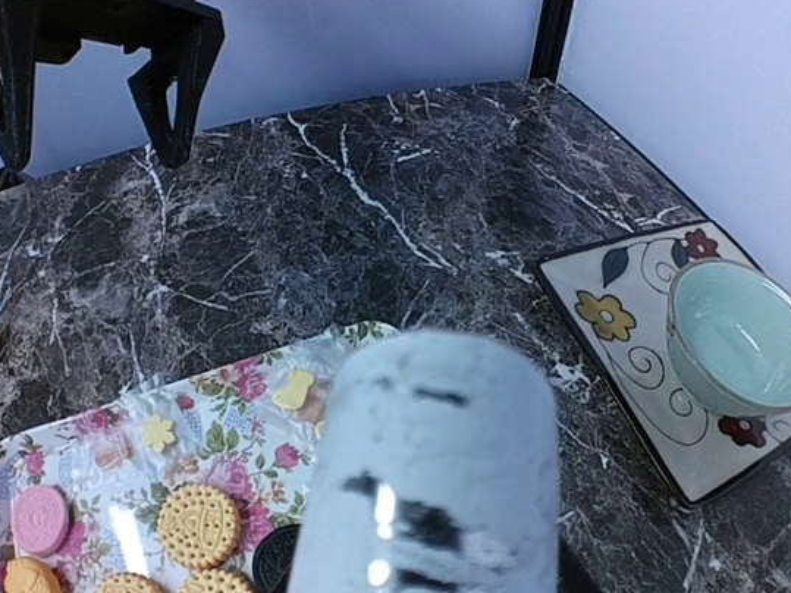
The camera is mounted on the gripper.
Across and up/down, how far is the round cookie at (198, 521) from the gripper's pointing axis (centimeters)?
Left 12.5 centimeters and down 12.1 centimeters
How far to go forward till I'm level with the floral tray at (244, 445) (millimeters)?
About 142 millimeters
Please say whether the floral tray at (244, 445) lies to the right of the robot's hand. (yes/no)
No
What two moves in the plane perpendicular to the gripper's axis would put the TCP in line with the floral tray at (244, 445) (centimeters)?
Left 11.2 centimeters and down 11.1 centimeters
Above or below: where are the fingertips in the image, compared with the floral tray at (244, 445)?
Below
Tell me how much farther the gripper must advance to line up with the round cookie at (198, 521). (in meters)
About 0.089 meters
